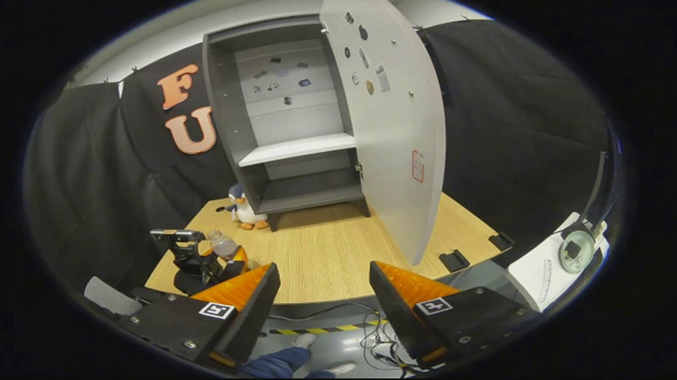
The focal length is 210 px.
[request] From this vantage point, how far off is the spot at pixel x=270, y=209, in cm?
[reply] 73.8cm
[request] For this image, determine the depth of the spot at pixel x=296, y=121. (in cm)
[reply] 80.5cm
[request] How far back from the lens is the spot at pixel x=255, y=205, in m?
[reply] 0.706m
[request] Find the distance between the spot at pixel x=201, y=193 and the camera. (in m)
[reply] 1.034m
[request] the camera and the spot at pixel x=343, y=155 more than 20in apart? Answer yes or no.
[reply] yes
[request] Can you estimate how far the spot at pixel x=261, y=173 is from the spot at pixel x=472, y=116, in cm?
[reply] 115.5cm
